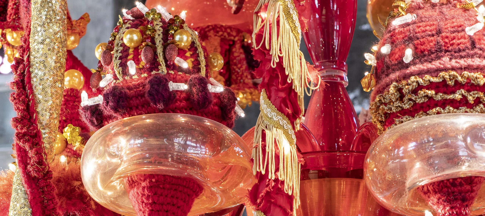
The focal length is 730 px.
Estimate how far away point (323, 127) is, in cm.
158.9
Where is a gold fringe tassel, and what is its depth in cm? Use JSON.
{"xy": [283, 143], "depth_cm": 124.1}
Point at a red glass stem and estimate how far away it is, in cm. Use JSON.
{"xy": [332, 117], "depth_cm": 159.7}
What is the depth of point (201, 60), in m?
1.343
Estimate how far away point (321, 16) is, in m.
1.631
